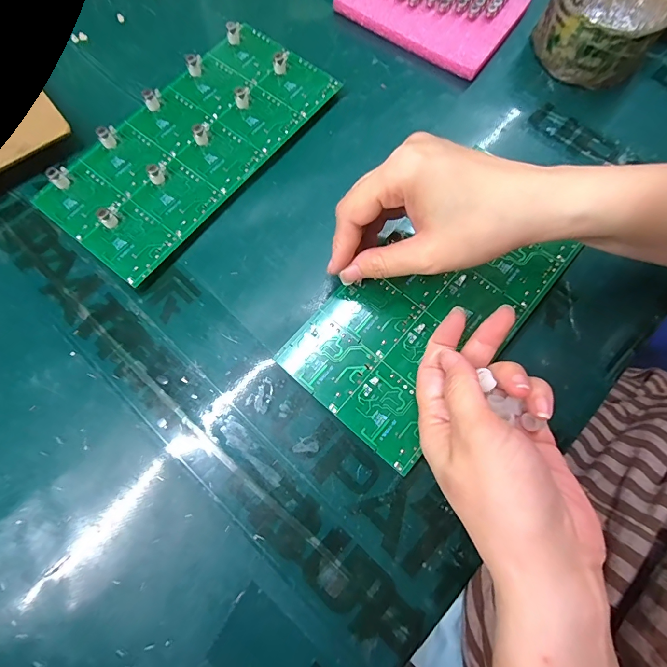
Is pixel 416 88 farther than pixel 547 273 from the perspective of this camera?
Yes

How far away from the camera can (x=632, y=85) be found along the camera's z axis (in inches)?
12.90

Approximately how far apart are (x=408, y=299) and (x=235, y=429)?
0.14 meters

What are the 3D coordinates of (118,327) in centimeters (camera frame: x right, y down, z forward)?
(-14.5, -0.4, 25.2)

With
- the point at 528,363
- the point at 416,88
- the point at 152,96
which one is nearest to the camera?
the point at 528,363

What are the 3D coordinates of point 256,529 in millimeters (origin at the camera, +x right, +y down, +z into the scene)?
(-46, 116, 222)

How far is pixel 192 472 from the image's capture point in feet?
0.75

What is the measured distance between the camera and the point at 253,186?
28.6 cm

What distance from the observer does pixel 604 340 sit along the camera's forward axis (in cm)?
26.0

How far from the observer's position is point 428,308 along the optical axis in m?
0.25

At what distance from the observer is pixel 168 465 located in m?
0.23

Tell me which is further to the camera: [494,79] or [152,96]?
[494,79]

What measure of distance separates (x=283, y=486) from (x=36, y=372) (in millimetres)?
178

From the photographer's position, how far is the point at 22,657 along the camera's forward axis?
20.4 centimetres

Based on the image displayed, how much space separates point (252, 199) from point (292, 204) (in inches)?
1.20

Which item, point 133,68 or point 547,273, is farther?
point 133,68

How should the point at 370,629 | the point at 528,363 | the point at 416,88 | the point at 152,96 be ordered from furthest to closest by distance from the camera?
the point at 416,88 → the point at 152,96 → the point at 528,363 → the point at 370,629

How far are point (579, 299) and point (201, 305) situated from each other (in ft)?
0.88

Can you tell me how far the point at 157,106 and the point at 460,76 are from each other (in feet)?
0.82

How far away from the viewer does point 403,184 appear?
192mm

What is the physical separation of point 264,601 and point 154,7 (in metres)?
0.47

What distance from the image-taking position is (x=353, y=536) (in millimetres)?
222

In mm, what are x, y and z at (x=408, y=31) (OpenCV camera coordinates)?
(64, -258, 320)
